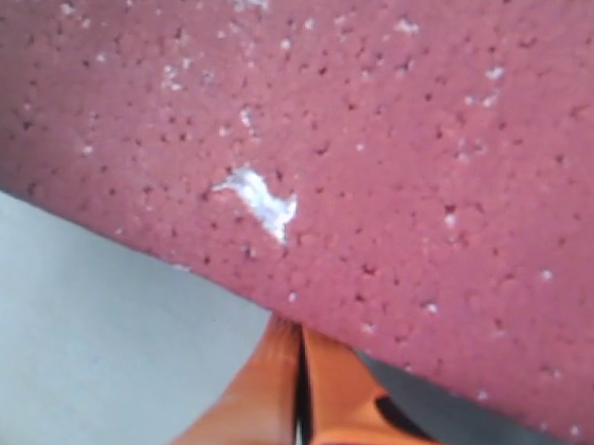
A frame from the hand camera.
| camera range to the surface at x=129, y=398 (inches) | 6.5 |
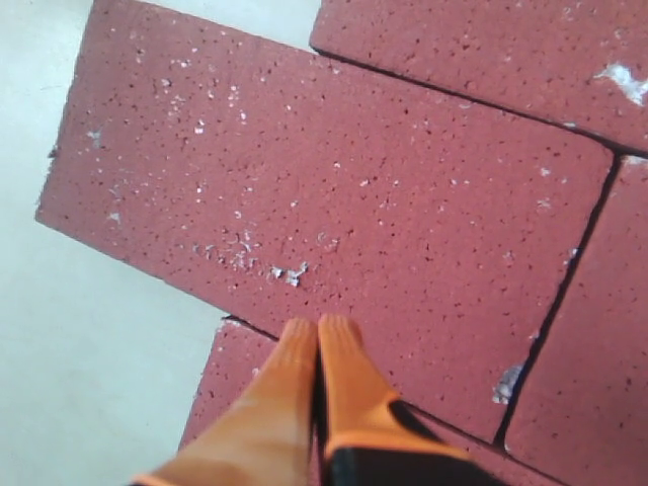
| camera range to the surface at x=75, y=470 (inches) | 12.6 |
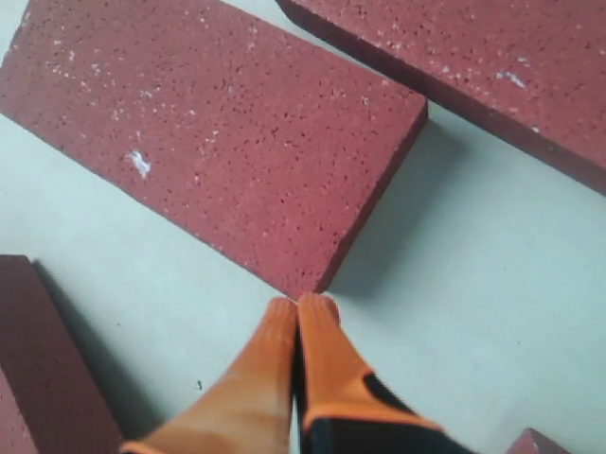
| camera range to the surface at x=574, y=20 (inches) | 7.8 |
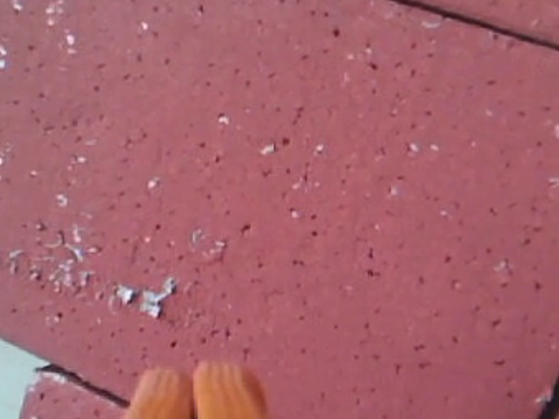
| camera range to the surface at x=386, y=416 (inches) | 7.9 |
